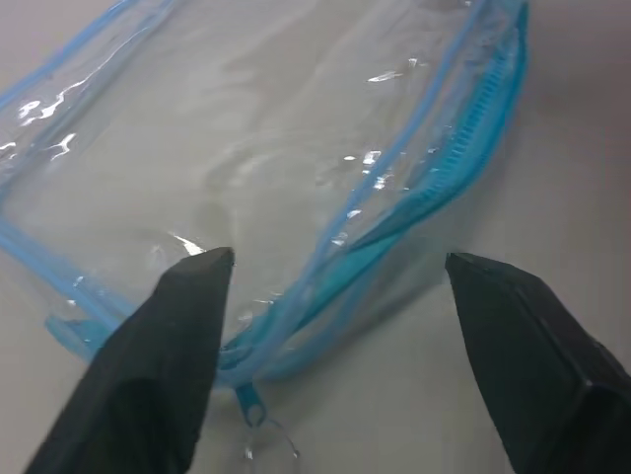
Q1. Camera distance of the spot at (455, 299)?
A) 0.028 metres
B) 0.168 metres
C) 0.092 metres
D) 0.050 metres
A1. C

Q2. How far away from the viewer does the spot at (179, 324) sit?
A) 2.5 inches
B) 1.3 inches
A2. A

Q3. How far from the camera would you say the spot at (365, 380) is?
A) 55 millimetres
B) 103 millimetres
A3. B

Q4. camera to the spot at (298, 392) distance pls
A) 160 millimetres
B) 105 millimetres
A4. B

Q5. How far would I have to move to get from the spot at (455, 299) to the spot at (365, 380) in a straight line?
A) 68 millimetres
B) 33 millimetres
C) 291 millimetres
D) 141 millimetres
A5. B

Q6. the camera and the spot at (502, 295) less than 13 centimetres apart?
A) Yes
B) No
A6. A

